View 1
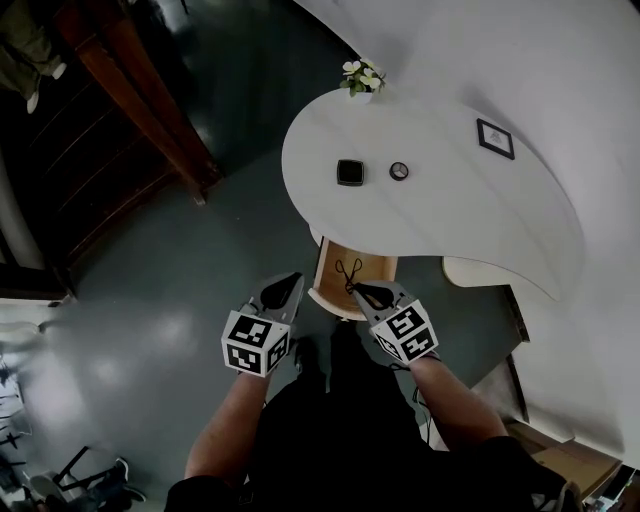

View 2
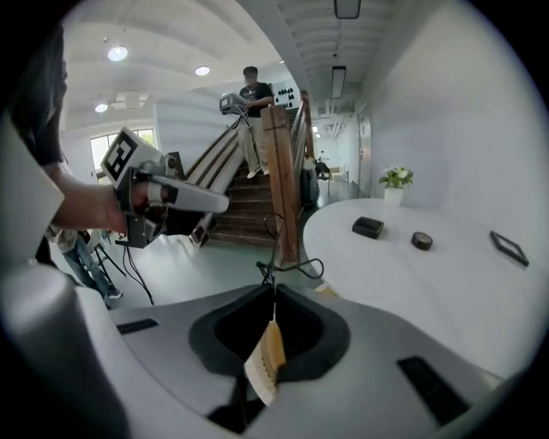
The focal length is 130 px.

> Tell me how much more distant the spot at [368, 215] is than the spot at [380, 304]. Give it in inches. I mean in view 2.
8.8 inches.
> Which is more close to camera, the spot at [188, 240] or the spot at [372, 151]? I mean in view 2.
The spot at [188, 240].
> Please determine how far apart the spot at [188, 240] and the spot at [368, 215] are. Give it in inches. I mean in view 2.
87.5 inches.
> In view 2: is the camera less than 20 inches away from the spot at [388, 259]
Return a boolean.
True
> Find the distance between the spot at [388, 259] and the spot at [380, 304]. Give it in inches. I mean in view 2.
4.0 inches.
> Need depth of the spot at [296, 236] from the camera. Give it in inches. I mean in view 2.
44.3 inches.
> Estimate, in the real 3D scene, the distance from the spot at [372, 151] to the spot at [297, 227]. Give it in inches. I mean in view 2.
96.1 inches.
